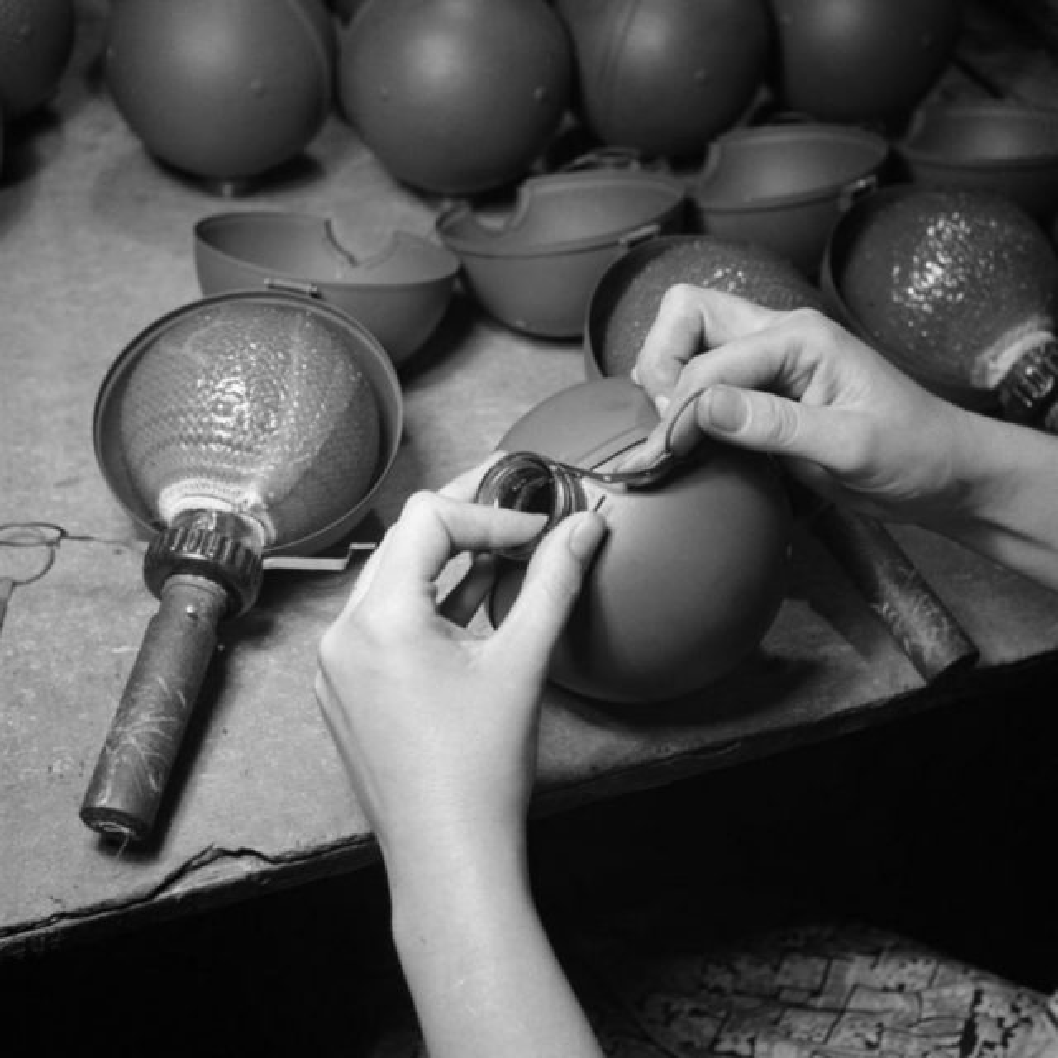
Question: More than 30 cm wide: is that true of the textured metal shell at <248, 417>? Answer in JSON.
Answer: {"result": false}

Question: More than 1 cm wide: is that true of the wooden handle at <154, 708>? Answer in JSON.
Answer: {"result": true}

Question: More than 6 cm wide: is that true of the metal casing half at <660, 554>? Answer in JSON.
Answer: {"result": true}

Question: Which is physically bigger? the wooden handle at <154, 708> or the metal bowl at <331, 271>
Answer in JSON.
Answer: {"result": "metal bowl"}

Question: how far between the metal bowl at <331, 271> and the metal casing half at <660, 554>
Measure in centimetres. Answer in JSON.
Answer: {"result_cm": 34.4}

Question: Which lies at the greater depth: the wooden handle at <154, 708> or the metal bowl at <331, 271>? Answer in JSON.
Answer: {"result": "metal bowl"}

